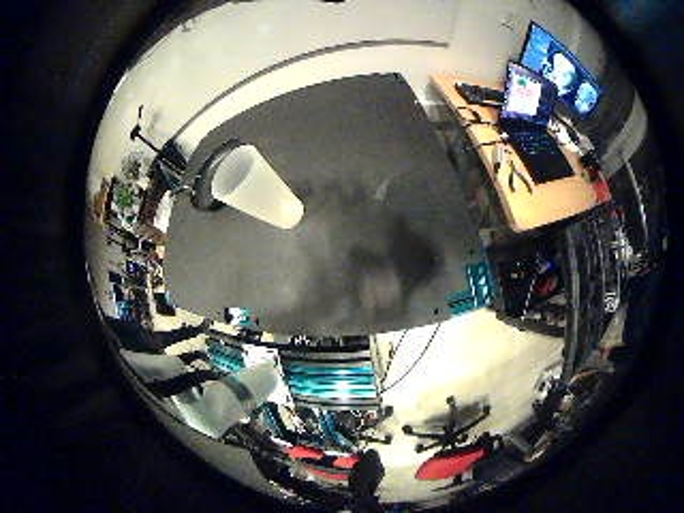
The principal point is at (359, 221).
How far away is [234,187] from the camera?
217 millimetres

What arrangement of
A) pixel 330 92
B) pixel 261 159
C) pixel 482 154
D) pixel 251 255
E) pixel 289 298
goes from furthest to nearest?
pixel 330 92
pixel 482 154
pixel 251 255
pixel 289 298
pixel 261 159

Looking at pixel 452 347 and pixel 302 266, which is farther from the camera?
pixel 452 347

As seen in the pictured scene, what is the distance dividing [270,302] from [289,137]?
18.27 inches

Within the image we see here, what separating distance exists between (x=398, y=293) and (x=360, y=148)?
0.347 meters

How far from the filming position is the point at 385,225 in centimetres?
31.9

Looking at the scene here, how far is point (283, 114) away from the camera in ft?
1.677

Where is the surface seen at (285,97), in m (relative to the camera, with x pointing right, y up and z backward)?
(-0.417, 0.534, -0.573)

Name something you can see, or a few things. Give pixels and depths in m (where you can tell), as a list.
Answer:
- open laptop (531,112)
- wooden desk (533,197)
- dark grey table (362,161): 0.385 m

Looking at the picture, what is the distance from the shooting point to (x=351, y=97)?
509 mm

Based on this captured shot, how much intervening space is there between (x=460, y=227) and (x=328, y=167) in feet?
1.087

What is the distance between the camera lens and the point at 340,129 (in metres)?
0.439

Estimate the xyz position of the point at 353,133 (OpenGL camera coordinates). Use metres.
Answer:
(-0.065, 0.228, -0.427)

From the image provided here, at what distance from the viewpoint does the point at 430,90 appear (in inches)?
27.82

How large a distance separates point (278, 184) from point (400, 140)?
0.314 metres

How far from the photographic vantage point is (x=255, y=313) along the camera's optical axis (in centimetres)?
26.3

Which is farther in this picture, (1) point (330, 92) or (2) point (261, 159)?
(1) point (330, 92)

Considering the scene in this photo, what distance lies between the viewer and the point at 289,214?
293mm
